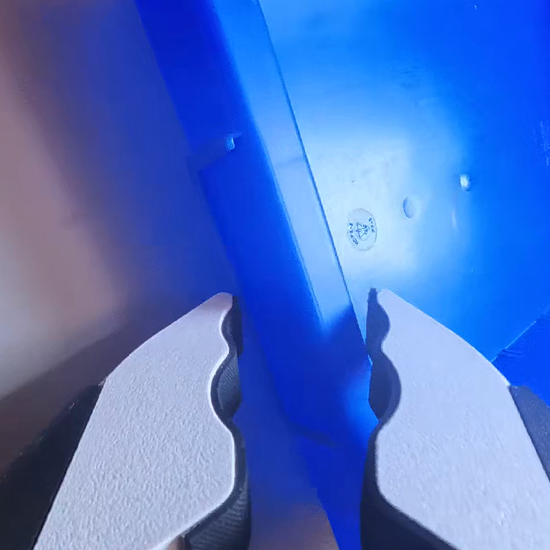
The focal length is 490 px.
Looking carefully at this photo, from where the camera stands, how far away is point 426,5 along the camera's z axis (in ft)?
0.729

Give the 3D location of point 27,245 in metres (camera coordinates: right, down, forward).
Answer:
(-0.061, -0.006, 0.129)

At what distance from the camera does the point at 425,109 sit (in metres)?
0.220

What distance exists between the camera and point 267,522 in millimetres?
164

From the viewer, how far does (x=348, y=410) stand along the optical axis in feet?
0.399

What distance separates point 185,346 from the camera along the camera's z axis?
105mm

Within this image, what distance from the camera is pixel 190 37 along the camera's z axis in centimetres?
11.2

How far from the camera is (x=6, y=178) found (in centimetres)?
12.8

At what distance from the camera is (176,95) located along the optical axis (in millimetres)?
124

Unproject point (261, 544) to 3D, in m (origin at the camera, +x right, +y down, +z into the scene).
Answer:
(-0.004, 0.095, 0.162)

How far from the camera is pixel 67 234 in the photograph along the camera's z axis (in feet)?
0.442
